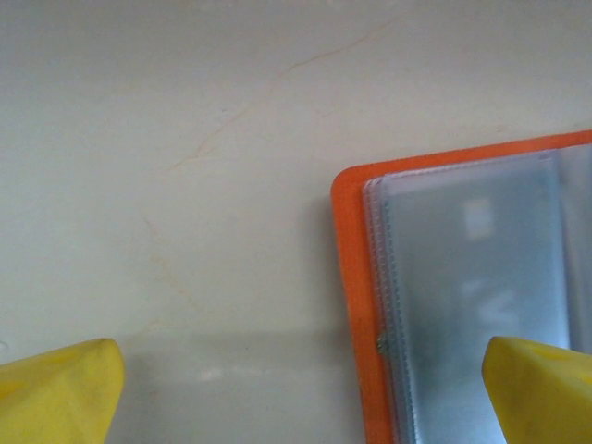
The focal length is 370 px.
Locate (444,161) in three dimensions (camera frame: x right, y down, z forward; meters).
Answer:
(0.045, -0.018, 0.111)

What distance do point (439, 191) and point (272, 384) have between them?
8.1 centimetres

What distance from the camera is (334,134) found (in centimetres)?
11.4

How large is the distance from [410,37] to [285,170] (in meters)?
0.057

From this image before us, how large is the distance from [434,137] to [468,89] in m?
0.019

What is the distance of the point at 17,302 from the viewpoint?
11.2cm

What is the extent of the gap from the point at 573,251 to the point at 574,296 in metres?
0.014

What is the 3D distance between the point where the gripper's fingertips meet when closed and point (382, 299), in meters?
0.028

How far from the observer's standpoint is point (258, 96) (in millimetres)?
112

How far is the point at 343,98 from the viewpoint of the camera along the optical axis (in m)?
0.114

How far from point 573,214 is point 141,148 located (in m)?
0.134

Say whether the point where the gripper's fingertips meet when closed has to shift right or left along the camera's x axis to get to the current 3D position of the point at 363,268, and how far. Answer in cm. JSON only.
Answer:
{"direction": "right", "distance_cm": 1.7}

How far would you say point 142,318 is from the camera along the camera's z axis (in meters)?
0.115

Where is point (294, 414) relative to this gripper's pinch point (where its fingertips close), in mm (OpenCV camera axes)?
(-2, 30, 27)

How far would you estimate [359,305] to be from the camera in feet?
0.345

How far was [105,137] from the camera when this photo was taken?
0.110 m

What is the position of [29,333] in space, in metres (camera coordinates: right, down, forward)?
(-0.084, 0.035, 0.113)

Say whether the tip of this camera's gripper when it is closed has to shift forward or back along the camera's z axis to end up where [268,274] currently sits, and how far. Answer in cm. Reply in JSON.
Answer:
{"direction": "forward", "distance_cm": 2.3}

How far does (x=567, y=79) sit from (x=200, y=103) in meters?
0.119

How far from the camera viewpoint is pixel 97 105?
0.359 feet

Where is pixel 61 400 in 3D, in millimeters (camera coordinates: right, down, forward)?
(-47, 36, 72)

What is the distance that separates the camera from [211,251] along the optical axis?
115mm
